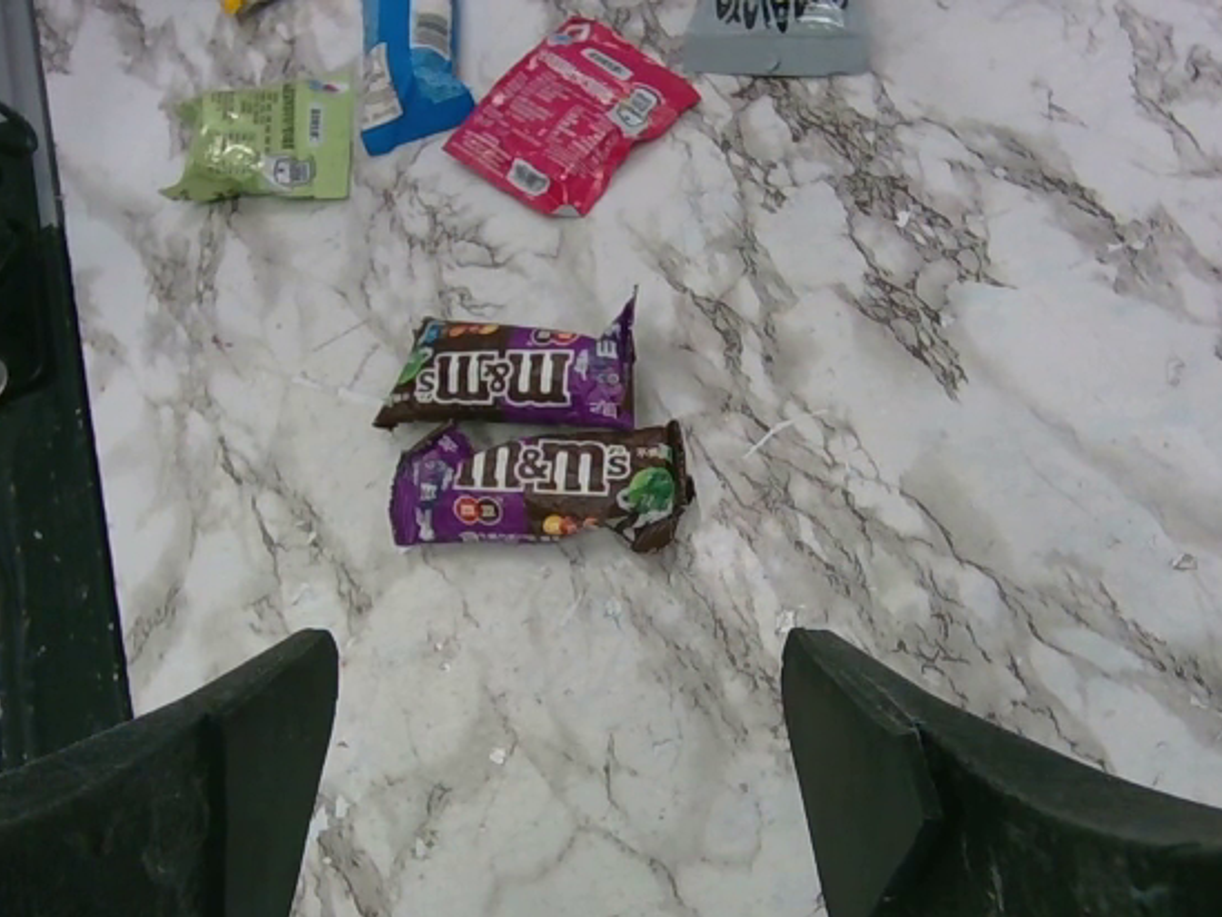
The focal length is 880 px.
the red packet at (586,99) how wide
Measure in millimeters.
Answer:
101
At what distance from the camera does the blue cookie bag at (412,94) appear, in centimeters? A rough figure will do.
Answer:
45
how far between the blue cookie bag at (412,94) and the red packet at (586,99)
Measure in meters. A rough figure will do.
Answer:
0.09
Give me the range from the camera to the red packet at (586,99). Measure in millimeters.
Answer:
436
